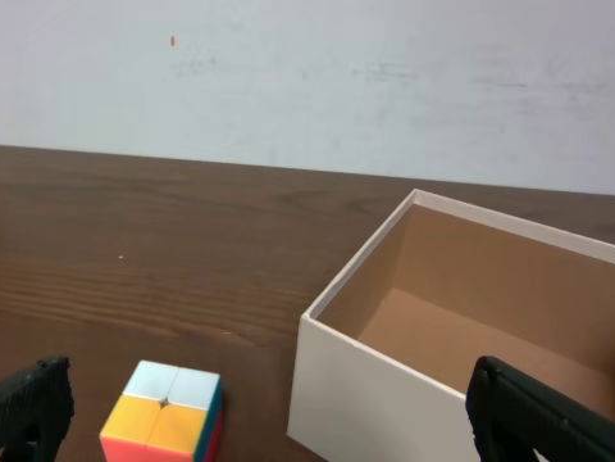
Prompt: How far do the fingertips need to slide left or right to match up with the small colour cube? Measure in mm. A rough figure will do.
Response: Left by 51 millimetres

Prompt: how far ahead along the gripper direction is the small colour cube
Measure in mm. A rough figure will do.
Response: 74 millimetres

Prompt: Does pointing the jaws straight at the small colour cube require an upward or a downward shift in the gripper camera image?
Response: Down

